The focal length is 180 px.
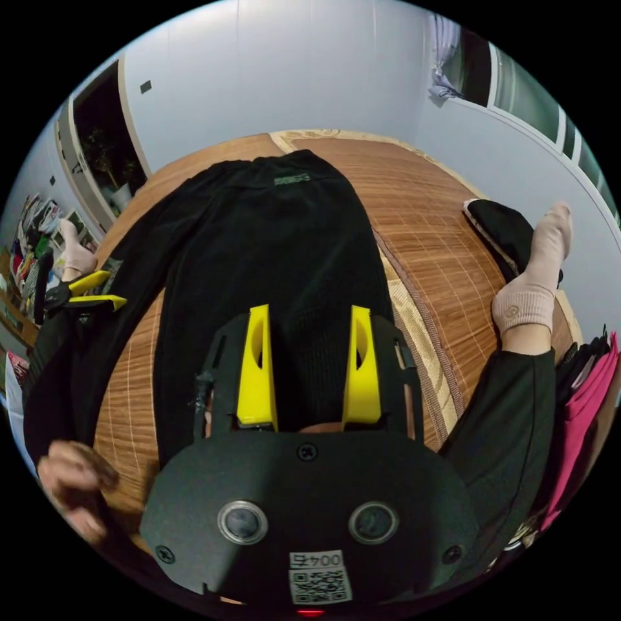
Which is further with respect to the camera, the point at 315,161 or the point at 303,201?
the point at 315,161

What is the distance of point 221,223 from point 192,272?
0.394ft

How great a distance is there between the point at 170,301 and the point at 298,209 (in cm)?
27.4

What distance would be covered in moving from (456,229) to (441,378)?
0.365 meters

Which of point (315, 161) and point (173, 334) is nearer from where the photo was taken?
point (173, 334)

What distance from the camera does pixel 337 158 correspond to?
497mm

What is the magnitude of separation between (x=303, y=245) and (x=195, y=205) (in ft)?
1.052

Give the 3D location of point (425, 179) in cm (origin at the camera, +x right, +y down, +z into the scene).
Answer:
(41.0, -48.9, 46.1)

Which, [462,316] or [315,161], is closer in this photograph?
[462,316]

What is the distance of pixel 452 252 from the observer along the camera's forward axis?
27.9 cm

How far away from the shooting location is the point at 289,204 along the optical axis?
312mm

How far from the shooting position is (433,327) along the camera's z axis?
0.686 ft

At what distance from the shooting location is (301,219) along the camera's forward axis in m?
0.292

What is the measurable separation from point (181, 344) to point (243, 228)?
0.220 m

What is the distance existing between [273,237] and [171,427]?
31.0 centimetres

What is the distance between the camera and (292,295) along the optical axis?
22.3 cm

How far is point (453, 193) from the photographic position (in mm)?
436

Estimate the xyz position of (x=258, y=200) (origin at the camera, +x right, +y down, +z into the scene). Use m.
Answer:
(-0.113, -0.240, 0.325)

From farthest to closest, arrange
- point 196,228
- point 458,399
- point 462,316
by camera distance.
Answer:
point 196,228 > point 462,316 > point 458,399

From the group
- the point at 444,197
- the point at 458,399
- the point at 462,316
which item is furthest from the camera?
the point at 444,197

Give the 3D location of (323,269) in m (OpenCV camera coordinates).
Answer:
(0.014, -0.061, 0.234)

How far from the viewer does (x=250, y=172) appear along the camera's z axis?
394 millimetres

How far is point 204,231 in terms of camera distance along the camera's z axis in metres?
0.286
